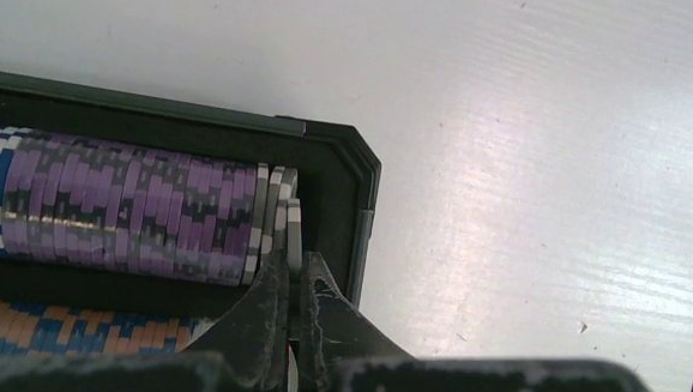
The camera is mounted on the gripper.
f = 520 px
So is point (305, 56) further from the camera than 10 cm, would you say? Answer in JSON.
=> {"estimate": true}
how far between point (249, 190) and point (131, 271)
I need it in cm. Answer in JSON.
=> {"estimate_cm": 4.3}
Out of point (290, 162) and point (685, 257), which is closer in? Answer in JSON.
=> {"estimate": "point (290, 162)"}
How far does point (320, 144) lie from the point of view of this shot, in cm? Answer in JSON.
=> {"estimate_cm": 16.8}
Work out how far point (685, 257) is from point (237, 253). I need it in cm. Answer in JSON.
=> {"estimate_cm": 23.3}
